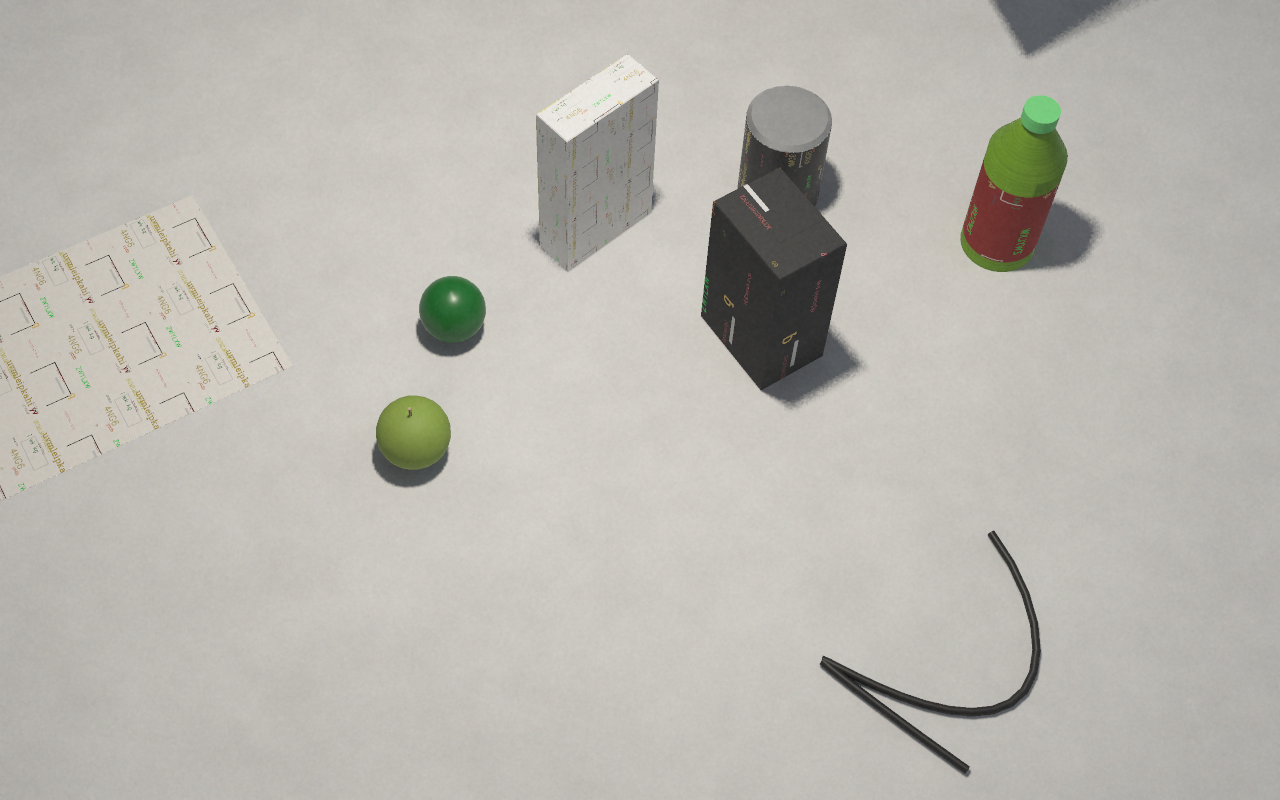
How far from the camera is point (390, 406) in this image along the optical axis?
1.429 m

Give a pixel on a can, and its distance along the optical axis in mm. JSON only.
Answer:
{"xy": [786, 138], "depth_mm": 1507}

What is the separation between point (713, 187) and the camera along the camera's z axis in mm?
1616

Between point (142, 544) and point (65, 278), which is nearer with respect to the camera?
point (142, 544)

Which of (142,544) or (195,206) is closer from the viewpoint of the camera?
(142,544)

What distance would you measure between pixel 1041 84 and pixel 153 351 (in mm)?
861

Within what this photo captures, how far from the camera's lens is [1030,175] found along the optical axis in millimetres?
1465

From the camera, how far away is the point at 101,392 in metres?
1.484

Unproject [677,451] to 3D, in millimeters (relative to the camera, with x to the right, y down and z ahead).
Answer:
(31, 43, 1472)

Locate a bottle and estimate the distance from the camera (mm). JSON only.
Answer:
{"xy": [1015, 188], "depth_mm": 1477}

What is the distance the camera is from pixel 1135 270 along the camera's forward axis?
158.2 centimetres

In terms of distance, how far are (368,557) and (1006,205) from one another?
1.996ft

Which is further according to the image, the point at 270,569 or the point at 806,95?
the point at 806,95

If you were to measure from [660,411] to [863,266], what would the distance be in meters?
0.238

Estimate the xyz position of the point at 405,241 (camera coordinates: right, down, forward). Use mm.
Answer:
(-209, -141, 1575)

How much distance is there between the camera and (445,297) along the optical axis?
1.477m

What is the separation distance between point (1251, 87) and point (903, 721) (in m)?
0.755

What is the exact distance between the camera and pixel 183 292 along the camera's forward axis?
1539 mm

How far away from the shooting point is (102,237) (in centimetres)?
156.7
